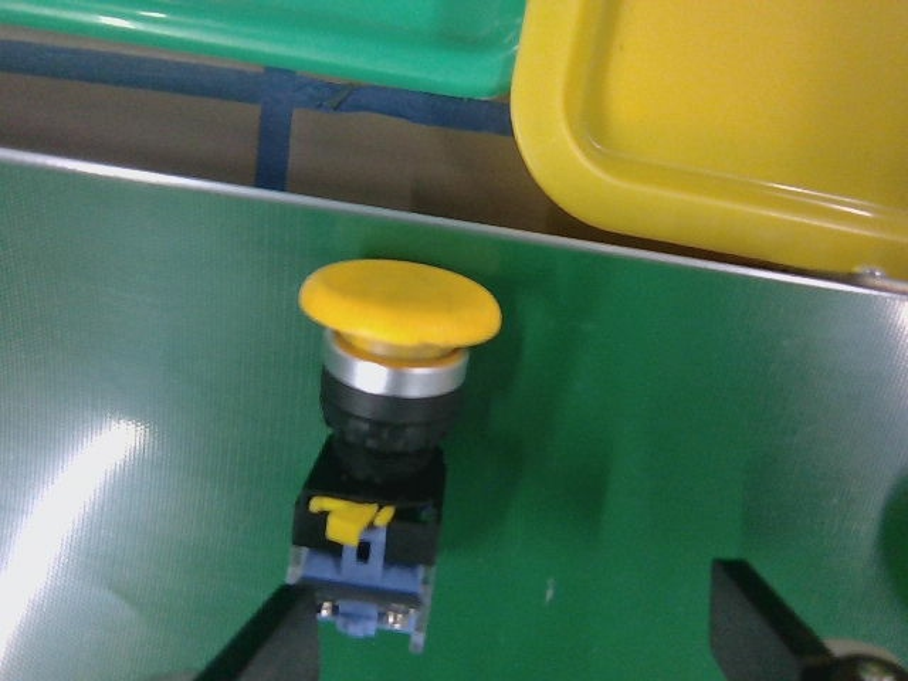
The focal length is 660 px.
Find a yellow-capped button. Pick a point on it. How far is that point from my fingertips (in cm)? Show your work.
Where the fingertips would meet: pixel (505, 578), depth ≈ 16.0 cm
Yellow-capped button: pixel (395, 308), depth ≈ 12.7 cm
Ahead = object depth - fingertip depth = 12.7 - 16.0 = -3.3 cm
Right of the fingertips ≈ -2.4 cm
Down from the fingertips ≈ -6.4 cm
Straight-line distance = √(ahead² + right² + down²) = √((-3.3)² + (-2.4)² + (-6.4)²) = 7.6 cm
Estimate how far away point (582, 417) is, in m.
0.15
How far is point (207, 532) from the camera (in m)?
0.16
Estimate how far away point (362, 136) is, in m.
0.21
